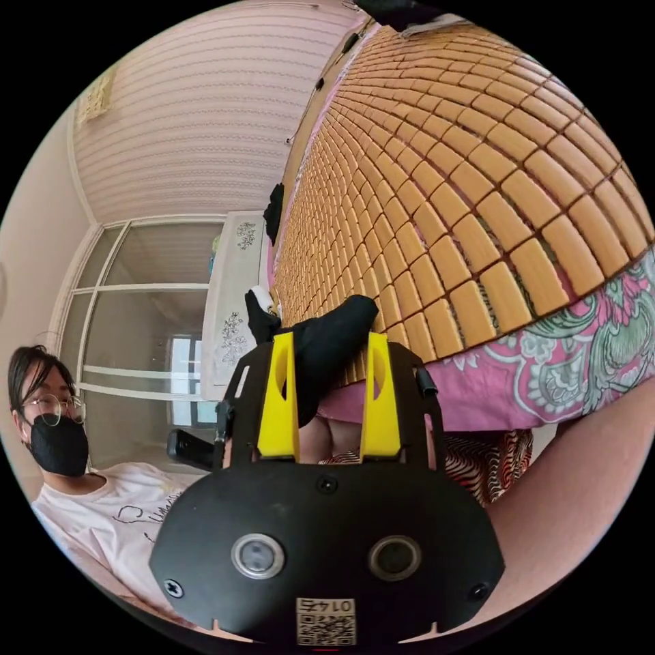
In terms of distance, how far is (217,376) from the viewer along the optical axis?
52.63 inches

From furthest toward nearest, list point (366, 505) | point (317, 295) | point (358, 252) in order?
point (317, 295) > point (358, 252) > point (366, 505)

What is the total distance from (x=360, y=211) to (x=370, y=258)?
0.271 ft

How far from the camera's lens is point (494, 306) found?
0.09 meters

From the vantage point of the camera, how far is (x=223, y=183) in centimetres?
142.4

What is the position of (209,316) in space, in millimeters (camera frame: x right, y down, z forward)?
(-1008, -154, 1420)

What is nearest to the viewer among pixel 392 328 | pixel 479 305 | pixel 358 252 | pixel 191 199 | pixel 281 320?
pixel 479 305

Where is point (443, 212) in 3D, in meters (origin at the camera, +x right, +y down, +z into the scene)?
(0.091, -0.098, 0.118)

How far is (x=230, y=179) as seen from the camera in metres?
1.41

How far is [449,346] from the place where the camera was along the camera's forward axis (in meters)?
0.12

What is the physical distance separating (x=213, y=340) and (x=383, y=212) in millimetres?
1567

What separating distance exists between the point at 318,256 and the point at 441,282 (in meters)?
0.35

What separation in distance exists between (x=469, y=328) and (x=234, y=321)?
162.4 cm

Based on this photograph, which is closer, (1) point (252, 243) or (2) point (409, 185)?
(2) point (409, 185)

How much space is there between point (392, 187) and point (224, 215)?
7.880ft

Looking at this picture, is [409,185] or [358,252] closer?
[409,185]

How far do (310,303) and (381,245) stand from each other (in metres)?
0.30

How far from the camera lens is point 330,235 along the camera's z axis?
35.6 cm

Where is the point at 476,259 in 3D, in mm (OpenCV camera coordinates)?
(98, -51, 100)

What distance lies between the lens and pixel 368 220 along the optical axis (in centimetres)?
22.1

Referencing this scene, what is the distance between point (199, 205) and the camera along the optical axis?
5.153ft

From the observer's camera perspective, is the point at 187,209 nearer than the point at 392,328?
No

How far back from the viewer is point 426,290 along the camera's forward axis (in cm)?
14.4
